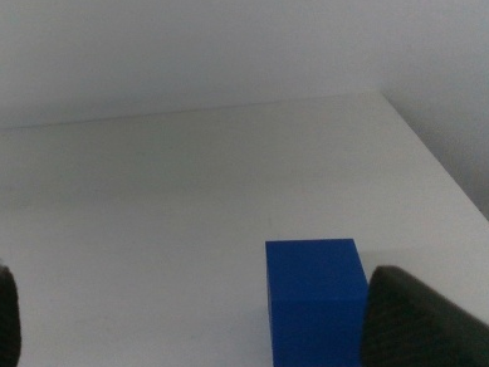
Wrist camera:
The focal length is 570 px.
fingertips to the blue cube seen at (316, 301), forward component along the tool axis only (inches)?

5.7 inches

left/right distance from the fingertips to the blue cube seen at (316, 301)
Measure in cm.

right by 7.0 centimetres

